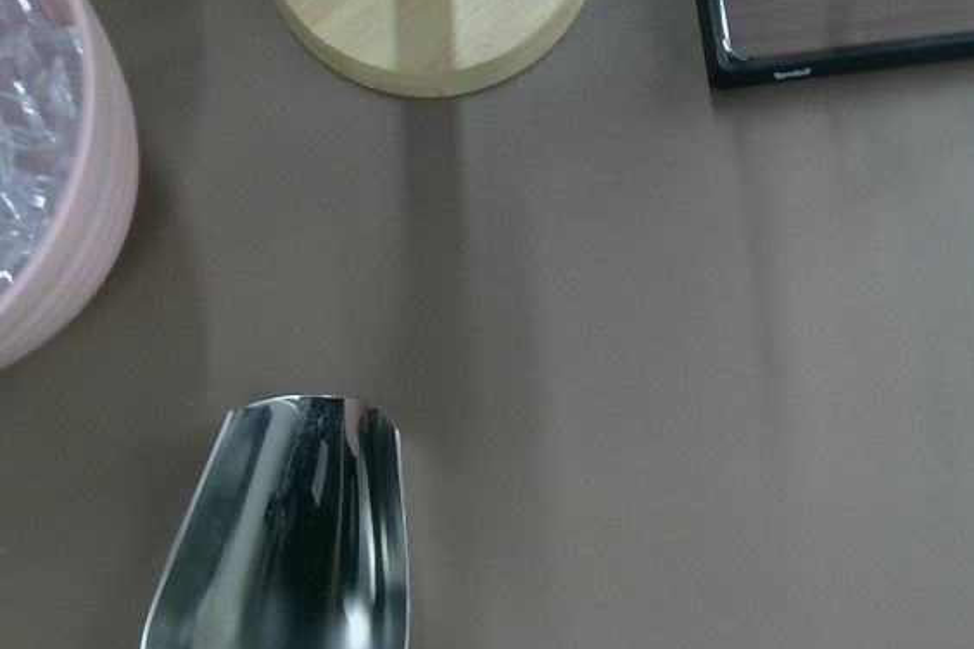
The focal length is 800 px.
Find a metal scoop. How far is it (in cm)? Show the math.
Position in the image: (273, 639)
Opposite edges: (166, 567), (407, 647)
Size in pixels = √((407 - 166)² + (647 - 567)²) = 254 px
True size ≈ 9.6 cm
Depth = focal length · true size / size in pixels = 800 · 9.6 / 254 = 30.2 cm
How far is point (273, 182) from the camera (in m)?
0.343
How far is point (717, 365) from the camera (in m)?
0.338
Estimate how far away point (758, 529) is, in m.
0.332
